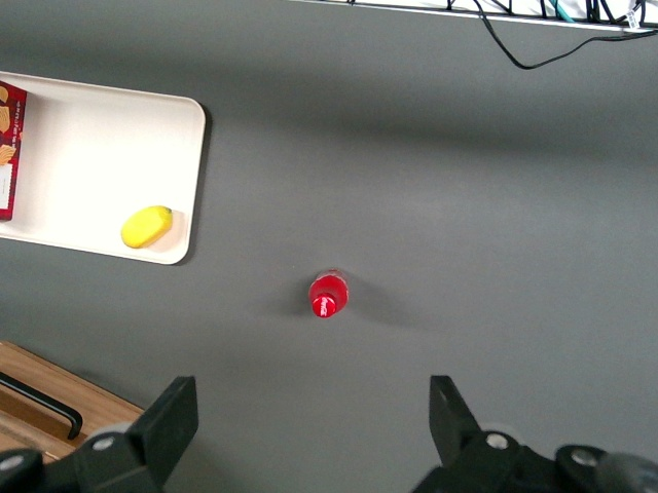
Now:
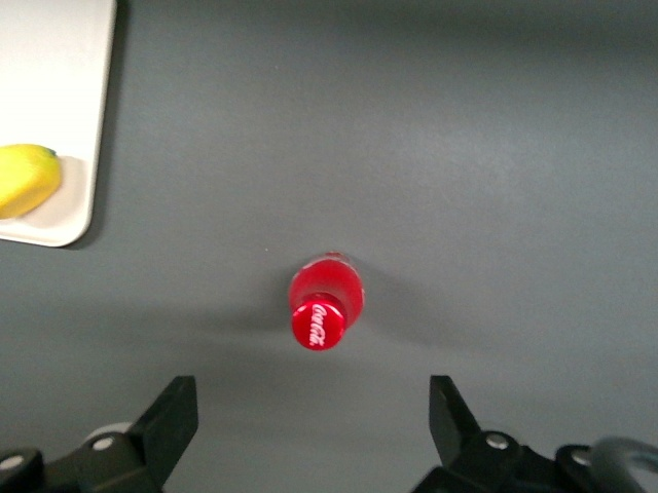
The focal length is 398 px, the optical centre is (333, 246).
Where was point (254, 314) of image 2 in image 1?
[285, 305]
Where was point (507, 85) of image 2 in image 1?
[437, 169]
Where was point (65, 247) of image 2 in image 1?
[173, 264]
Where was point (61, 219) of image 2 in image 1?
[170, 248]
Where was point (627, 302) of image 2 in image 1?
[511, 299]
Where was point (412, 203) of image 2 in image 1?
[380, 239]
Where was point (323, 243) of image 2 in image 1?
[327, 263]
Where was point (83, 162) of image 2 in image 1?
[184, 214]
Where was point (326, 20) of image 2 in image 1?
[329, 130]
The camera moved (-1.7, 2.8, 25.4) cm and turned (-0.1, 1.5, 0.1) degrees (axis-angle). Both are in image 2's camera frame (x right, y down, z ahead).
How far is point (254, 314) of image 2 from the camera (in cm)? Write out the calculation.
Match in image 1: (285, 305)
Lens distortion: small
With the camera's turn undone = (285, 305) rotated by (0.1, -1.5, -0.1) degrees = (275, 305)
Disparity in x = 275 - 254 = 21 px
Pixels from centre = 275 - 333 = -58 px
Depth = (focal length × move right - pixels from centre × move ahead) / disparity = (398 × (-1.7) - (-58) × 25.4) / 21 = (-676.6 - (-1473.2)) / 21 = 796.6 / 21 = 37.9 cm
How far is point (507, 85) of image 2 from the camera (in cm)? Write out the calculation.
Match in image 1: (437, 169)
Lens distortion: small
With the camera's turn undone = (437, 169) rotated by (0.1, -1.5, -0.1) degrees = (426, 169)
Disparity in y = 169 - 85 = 84 px
Pixels from centre = 169 - 246 = -77 px
Depth = (focal length × move down - pixels from centre × move ahead) / disparity = (398 × 2.8 - (-77) × 25.4) / 84 = (1114.4 - (-1955.8)) / 84 = 3070.2 / 84 = 36.5 cm
